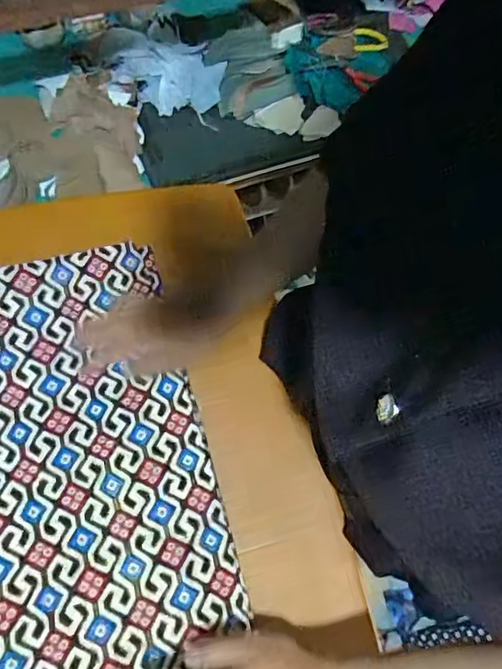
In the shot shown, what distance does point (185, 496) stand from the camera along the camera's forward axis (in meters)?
0.565

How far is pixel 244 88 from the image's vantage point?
0.811 m

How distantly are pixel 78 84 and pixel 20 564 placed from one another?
2.147ft

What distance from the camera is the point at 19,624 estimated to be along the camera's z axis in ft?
1.709

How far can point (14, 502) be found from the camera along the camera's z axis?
0.556m

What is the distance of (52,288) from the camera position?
0.609 metres

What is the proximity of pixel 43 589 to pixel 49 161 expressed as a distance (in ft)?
1.916

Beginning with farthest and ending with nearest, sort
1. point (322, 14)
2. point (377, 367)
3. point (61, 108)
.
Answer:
point (322, 14) → point (61, 108) → point (377, 367)

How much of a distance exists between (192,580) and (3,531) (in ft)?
0.622

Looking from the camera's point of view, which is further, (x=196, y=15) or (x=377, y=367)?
(x=196, y=15)

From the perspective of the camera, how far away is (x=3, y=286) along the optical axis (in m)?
0.597

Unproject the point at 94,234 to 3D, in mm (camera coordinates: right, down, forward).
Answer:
(-199, -129, 674)

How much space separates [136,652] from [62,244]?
0.452 meters

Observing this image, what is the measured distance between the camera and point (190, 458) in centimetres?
57.5

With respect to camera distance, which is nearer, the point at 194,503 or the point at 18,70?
the point at 194,503

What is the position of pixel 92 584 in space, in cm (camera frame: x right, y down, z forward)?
(-14.9, 23.3, 53.3)

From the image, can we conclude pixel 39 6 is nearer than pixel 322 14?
Yes

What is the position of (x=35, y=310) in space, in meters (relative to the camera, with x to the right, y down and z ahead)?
(-0.241, -0.029, 0.607)

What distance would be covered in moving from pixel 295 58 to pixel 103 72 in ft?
1.021

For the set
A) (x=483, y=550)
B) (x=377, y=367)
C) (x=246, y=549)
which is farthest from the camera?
(x=246, y=549)

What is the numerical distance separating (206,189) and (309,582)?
495 millimetres

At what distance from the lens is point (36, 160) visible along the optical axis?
2.627 feet

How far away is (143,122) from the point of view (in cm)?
82.3
